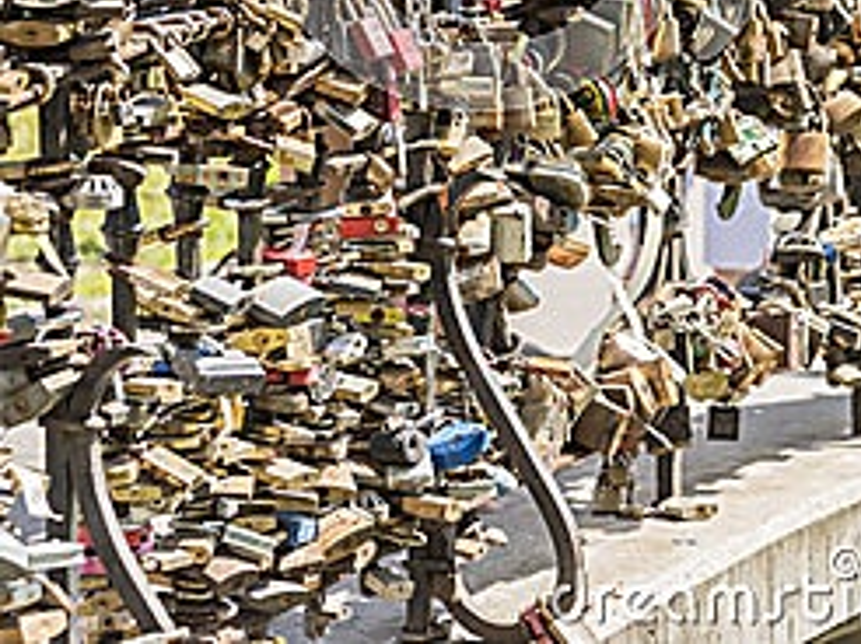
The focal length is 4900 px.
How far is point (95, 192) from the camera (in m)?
4.776
